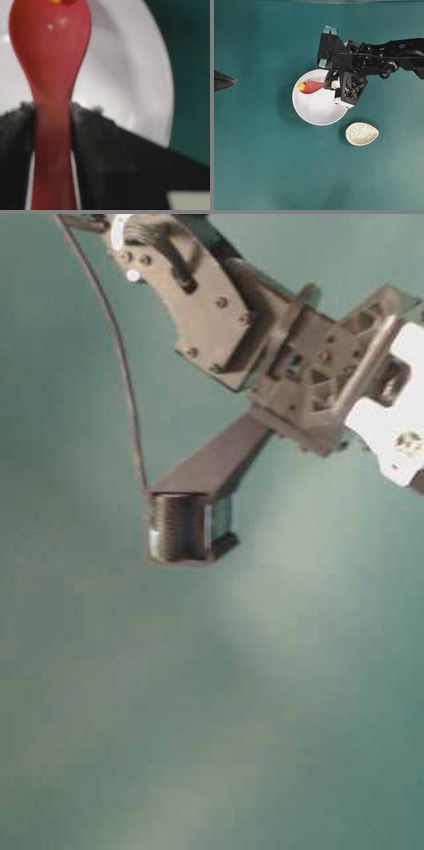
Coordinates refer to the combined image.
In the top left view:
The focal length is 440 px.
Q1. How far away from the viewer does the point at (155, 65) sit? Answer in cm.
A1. 20.0 centimeters

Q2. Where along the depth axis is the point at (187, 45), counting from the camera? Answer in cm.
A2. 26.2 centimeters

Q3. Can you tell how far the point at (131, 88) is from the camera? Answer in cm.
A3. 21.5 centimeters

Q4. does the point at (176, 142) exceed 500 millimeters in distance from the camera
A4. No

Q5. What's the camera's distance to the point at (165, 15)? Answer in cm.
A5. 26.2 centimeters

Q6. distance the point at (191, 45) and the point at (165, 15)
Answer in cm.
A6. 2.3 centimeters

